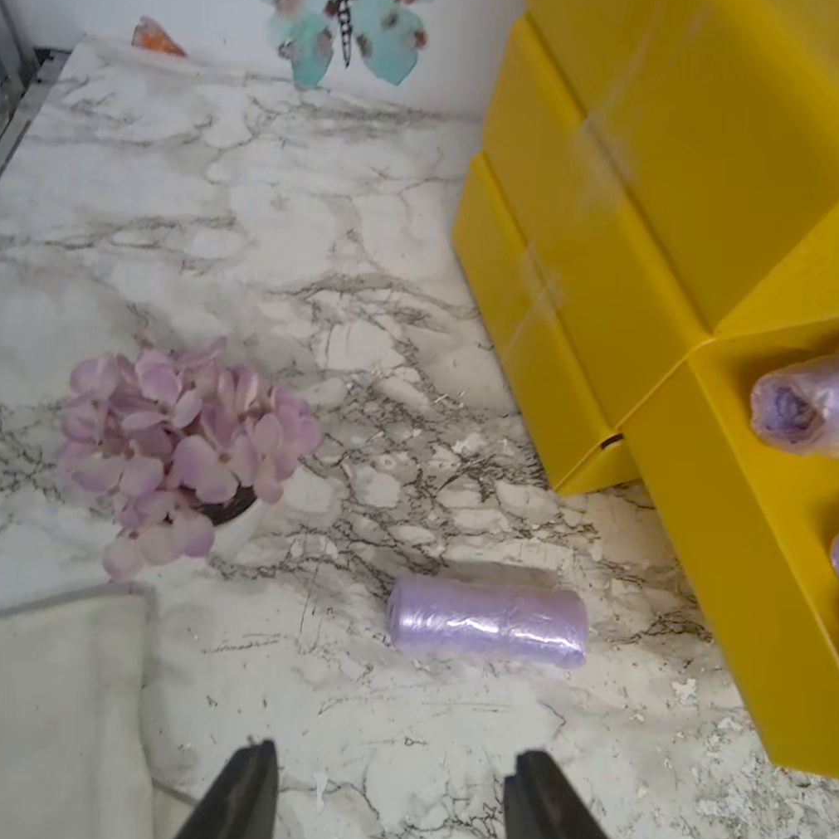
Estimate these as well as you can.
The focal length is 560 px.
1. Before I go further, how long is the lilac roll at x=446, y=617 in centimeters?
10.2 centimeters.
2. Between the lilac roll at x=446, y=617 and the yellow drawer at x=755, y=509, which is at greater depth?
The lilac roll.
